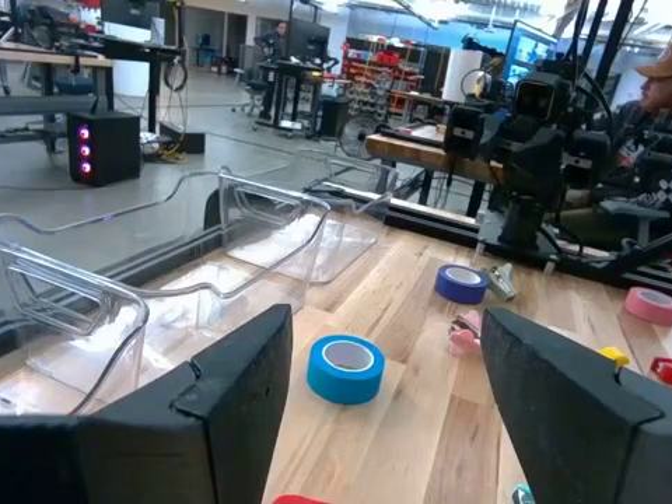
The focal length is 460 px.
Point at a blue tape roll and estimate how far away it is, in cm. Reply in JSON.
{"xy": [347, 361], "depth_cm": 37.1}
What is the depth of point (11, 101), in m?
3.13
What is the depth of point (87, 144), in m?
3.31
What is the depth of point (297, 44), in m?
4.68
